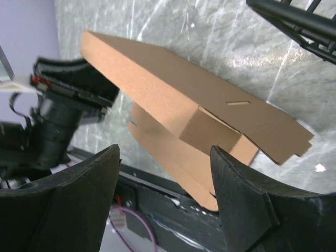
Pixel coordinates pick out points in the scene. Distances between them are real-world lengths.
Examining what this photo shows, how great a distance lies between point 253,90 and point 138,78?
14.6 centimetres

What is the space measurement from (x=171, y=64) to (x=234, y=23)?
0.10 m

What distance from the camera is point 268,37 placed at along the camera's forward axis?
0.771 feet

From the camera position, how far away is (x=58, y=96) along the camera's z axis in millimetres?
250

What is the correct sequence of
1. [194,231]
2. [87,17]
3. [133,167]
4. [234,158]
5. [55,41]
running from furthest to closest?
1. [55,41]
2. [87,17]
3. [133,167]
4. [194,231]
5. [234,158]

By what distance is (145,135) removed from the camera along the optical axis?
406 mm

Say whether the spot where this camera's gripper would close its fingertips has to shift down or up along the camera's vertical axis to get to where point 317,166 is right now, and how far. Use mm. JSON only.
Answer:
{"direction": "down", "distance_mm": 27}

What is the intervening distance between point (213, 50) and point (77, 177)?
9.94 inches

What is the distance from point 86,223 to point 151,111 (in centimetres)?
10.8

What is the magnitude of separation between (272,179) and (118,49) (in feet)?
0.64

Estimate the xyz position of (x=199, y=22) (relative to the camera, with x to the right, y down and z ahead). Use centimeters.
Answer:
(4.0, -14.6, 29.1)

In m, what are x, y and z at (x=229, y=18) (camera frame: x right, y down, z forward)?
(0.074, -0.136, 0.262)

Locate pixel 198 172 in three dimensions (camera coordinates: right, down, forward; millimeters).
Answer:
(42, 74, 325)

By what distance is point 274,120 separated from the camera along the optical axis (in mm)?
198

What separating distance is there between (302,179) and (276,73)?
12.3cm

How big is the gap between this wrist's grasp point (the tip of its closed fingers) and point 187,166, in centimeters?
19.9

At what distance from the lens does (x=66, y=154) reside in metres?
0.31

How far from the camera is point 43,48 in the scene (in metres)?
0.63

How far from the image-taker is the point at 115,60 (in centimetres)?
21.4

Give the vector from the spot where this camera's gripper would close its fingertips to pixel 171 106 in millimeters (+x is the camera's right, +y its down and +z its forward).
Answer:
(5, -33, 21)

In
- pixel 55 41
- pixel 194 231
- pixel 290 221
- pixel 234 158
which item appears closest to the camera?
pixel 290 221

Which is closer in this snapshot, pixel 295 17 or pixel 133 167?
pixel 295 17

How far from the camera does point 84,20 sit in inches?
20.05

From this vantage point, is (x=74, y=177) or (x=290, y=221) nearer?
(x=290, y=221)

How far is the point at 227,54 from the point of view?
271 mm

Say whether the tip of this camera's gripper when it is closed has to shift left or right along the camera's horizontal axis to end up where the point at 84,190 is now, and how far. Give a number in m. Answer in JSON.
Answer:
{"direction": "left", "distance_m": 0.033}

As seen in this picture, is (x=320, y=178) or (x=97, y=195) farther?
(x=320, y=178)
